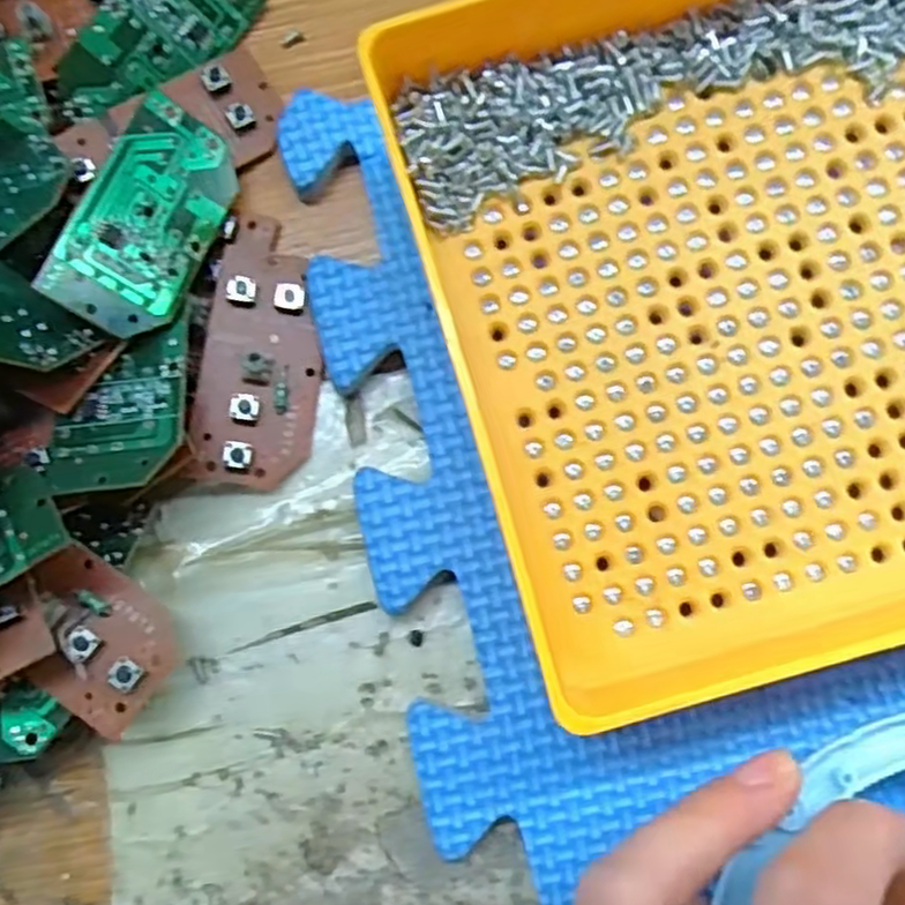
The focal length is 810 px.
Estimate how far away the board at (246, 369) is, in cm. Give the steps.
Edges: (276, 222), (236, 487)
True size ≈ 6.7 cm
Size in the image = √((276 − 236)² + (487 − 222)²) = 268 px
Depth = focal length × true size / size in the image = 810 × 6.7 / 268 = 20.2 cm
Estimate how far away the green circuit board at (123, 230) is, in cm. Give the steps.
Edges: (203, 124), (89, 323)
True size ≈ 5.5 cm
Size in the image = √((203 − 89)² + (323 − 124)²) = 229 px
Depth = focal length × true size / size in the image = 810 × 5.5 / 229 = 19.5 cm
